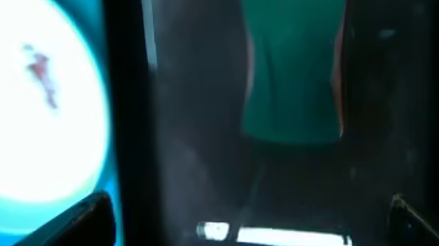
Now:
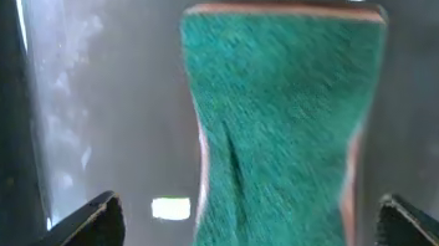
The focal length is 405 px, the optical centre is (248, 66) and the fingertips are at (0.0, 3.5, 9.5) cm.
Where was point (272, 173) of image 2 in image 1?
[290, 60]
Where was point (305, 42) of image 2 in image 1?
out of view
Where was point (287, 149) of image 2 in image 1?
[299, 45]
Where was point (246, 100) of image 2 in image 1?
[275, 16]
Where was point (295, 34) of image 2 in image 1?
out of view
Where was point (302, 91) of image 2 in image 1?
[306, 9]
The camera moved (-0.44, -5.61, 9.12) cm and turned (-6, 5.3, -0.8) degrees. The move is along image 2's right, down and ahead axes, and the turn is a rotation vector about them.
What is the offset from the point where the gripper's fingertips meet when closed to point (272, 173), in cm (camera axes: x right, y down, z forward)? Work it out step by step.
Same point in image 1: (290, 60)
Lens distortion: small
With the camera's turn undone = (290, 60) rotated by (6, -5.3, 0.8) degrees = (253, 18)
Parallax in y = 18 − 173 = -155 px
Pixels from centre = 18 − 66 = -48 px
Depth = (focal length × move down − pixels from centre × move ahead) ÷ parallax = (405 × (-5.61) − (-48) × 9.12) ÷ (-155) = (-2272.05 − (-437.76)) ÷ (-155) = -1834.29 ÷ (-155) = 11.8 cm
Right of the camera = (x − centre x) × depth ÷ focal length = (272 − 248) × 11.8 ÷ 405 = 0.7 cm
Down from the camera = (y − centre y) × depth ÷ focal length = (173 − 66) × 11.8 ÷ 405 = 3.1 cm
From the fingertips = (right, down, depth) − fingertips = (0.7, 3.1, 11.8) − (0.0, 3.5, 9.5) = (0.7, -0.4, 2.3) cm
Between the fingers? no
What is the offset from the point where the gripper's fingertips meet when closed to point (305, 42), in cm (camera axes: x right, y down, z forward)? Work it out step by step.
Same point in image 1: out of view, so can't triangulate
Depth by eye ≈ 10.6 cm
Right of the camera = (x − centre x) × depth ÷ focal length = (305 − 248) × 10.6 ÷ 405 = 1.5 cm
Down from the camera = (y − centre y) × depth ÷ focal length = (42 − 66) × 10.6 ÷ 405 = -0.6 cm
From the fingertips = (right, down, depth) − fingertips = (1.5, -0.6, 10.6) − (0.0, 3.5, 9.5) = (1.5, -4.1, 1.1) cm
Between the fingers? no
